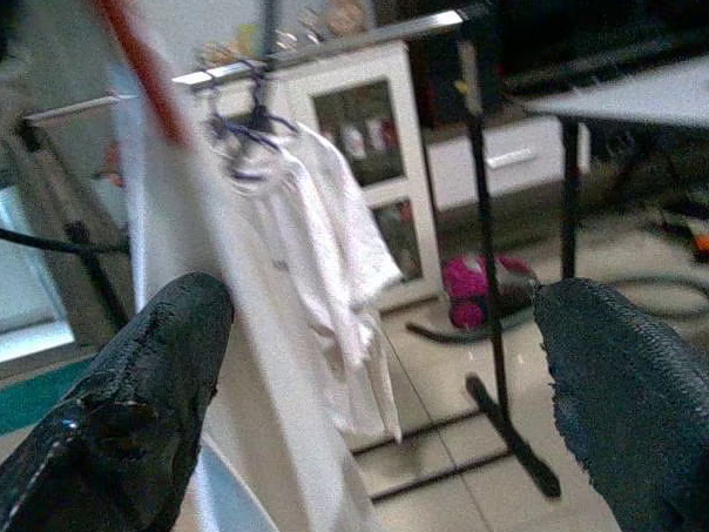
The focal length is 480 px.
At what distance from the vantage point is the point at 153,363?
0.223 ft

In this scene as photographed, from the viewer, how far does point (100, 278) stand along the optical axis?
759 millimetres

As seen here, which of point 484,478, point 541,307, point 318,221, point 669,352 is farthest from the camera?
point 484,478

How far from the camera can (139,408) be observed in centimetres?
6.3

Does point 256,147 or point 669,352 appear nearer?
point 669,352

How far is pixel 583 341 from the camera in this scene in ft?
0.27

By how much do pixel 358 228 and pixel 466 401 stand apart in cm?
67.5

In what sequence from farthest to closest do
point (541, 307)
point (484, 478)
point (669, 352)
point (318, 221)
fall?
point (484, 478)
point (318, 221)
point (541, 307)
point (669, 352)

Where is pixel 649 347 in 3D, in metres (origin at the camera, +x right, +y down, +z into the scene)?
(0.043, 0.012, 0.070)

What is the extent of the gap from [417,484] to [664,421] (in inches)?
41.11

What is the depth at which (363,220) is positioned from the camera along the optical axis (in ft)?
2.36

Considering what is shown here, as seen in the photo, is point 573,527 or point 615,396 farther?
point 573,527

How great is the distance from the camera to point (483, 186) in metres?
0.90

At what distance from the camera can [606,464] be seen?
0.08 metres

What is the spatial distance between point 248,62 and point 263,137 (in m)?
0.12

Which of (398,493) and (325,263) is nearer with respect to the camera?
(325,263)

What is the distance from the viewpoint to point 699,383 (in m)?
0.06

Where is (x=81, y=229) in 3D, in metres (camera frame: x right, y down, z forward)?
(-0.423, -0.056, 0.728)

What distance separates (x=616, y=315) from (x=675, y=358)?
0.037 feet

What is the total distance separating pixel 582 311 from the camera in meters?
0.08

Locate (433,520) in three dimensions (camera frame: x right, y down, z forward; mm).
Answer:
(155, 502, 931)

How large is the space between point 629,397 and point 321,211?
2.099 feet

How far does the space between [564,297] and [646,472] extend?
0.112 ft
